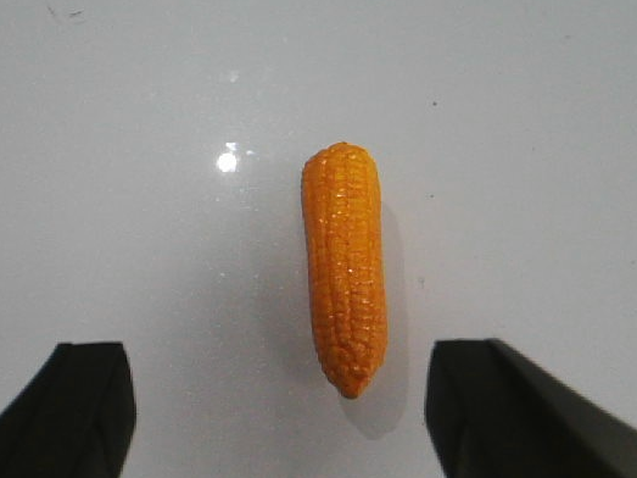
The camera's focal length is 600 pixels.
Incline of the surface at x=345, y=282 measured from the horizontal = 5 deg
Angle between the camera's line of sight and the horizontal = 67 deg
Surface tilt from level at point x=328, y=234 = 20 deg
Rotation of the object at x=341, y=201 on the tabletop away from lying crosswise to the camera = 90 deg
